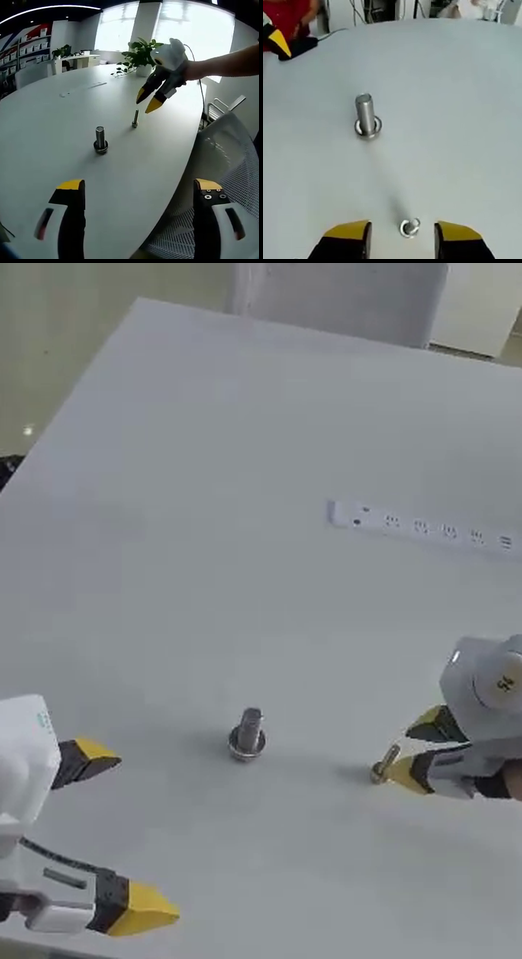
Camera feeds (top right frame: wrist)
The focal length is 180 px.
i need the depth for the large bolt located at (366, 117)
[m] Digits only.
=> 0.213
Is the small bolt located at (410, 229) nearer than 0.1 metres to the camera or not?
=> nope
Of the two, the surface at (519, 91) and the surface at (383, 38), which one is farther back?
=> surface at (383, 38)
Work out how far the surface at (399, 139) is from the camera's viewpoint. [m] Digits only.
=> 0.248
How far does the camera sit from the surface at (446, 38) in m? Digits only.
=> 0.444
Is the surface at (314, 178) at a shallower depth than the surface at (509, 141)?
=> yep
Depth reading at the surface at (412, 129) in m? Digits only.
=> 0.260
